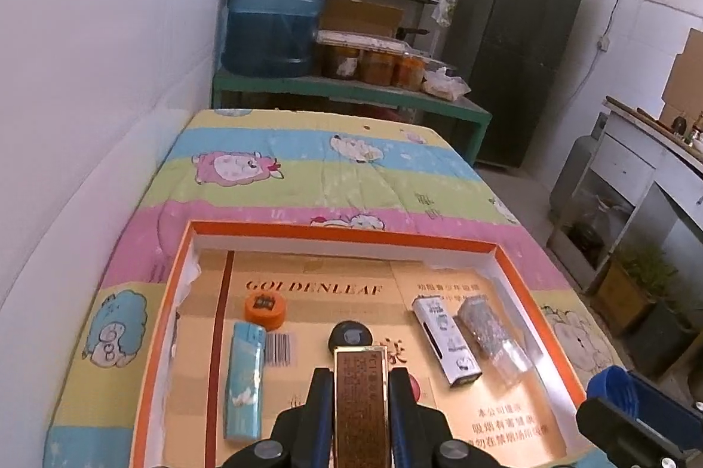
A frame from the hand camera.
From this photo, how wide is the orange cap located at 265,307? It's about 0.03 metres across.
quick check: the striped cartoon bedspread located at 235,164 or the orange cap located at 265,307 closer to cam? The orange cap sits closer.
